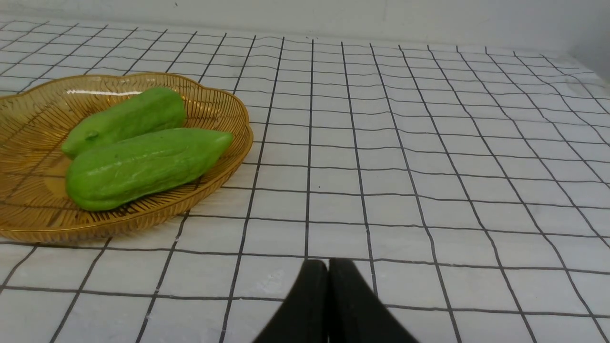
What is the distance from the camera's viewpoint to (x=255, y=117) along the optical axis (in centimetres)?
48.2

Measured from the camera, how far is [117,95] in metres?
0.45

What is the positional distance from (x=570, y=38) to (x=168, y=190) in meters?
0.68

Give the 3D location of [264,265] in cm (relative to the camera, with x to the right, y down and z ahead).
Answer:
(-3.5, 6.1, 30.3)

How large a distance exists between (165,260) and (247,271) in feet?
0.19

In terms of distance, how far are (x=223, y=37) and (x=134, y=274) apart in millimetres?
493

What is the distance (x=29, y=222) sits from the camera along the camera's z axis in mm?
321

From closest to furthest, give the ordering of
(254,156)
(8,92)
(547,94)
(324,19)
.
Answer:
(254,156) < (8,92) < (547,94) < (324,19)

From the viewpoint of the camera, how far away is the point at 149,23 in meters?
0.71

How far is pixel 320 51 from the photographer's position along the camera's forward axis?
2.179 feet

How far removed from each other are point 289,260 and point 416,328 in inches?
3.82

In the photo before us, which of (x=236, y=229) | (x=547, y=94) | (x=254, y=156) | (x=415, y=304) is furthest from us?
(x=547, y=94)

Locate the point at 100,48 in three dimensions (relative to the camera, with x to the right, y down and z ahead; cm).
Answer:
(-30.5, -18.7, 61.9)

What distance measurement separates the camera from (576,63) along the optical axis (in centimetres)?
68.5

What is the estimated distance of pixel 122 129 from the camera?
14.40 inches

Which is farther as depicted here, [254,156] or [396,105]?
[396,105]

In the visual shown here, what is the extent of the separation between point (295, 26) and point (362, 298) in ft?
2.22

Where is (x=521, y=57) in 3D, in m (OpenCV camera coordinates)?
(0.328, -0.193, 0.690)

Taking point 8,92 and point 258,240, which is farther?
point 8,92

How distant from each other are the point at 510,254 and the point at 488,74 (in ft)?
1.24

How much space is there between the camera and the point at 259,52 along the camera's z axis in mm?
646

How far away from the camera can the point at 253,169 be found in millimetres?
399

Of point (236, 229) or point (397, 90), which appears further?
point (397, 90)
